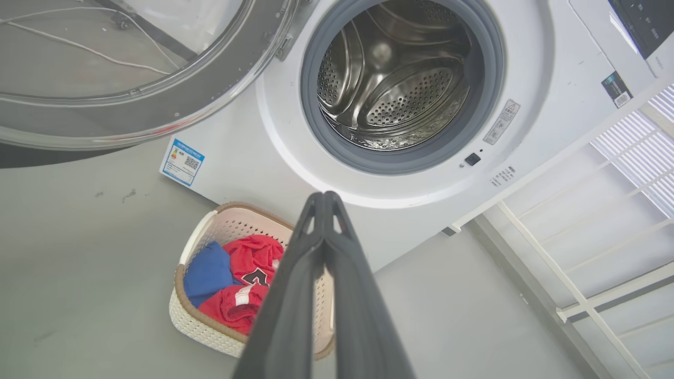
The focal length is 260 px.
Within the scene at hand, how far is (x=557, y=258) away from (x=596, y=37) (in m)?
1.65

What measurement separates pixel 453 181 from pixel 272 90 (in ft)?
1.34

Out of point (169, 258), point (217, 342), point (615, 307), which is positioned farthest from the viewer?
point (615, 307)

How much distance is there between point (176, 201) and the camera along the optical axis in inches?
23.83

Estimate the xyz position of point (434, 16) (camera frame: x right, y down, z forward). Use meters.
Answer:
(0.156, -0.259, 0.400)

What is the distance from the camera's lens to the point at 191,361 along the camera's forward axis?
17.01 inches

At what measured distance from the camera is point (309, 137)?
0.52m

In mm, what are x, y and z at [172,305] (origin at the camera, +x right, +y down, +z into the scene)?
(-249, 193, 389)

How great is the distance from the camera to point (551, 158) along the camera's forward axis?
0.48 metres

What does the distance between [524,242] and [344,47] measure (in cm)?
182.8

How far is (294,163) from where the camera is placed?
548mm

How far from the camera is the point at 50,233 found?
0.42m

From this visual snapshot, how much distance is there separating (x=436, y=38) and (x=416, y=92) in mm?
94

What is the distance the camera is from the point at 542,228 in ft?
5.17

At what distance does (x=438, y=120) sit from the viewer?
19.66 inches

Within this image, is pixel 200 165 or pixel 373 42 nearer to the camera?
pixel 373 42

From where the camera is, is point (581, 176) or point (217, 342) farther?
point (581, 176)

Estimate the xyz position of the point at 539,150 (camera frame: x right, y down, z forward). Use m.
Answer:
(0.381, -0.056, 0.469)

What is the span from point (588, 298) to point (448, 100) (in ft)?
5.79

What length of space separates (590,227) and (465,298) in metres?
0.97

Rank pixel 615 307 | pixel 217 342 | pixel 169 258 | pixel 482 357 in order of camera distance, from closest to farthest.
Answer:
pixel 217 342 → pixel 169 258 → pixel 482 357 → pixel 615 307

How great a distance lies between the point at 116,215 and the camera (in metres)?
0.51

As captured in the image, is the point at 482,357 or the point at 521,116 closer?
the point at 521,116
